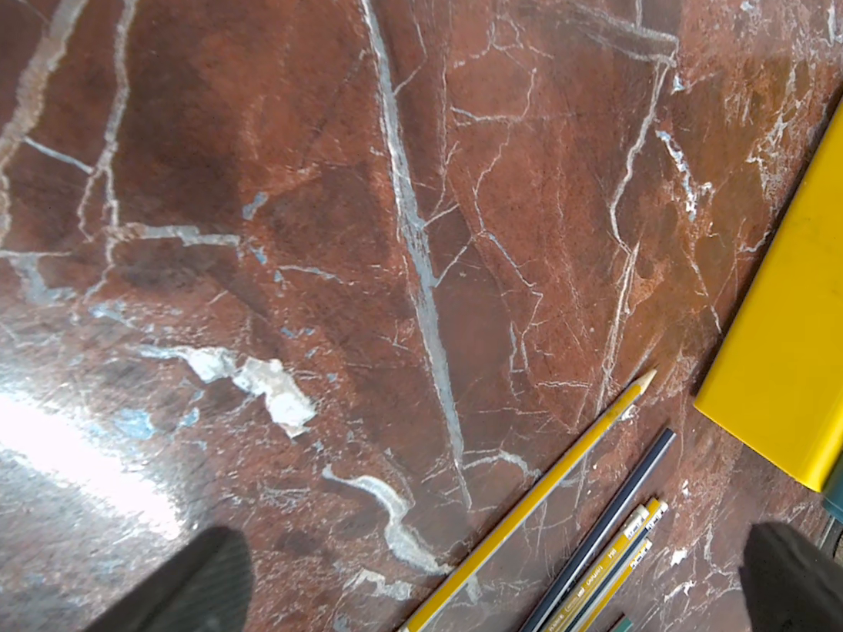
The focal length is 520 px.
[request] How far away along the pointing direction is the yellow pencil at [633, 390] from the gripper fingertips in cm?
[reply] 14.6 centimeters
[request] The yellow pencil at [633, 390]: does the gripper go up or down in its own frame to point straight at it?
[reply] down
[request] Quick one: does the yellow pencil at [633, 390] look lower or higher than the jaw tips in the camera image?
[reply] higher
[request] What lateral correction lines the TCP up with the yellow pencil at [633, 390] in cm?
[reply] right: 7.1 centimeters
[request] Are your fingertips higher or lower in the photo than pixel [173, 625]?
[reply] higher
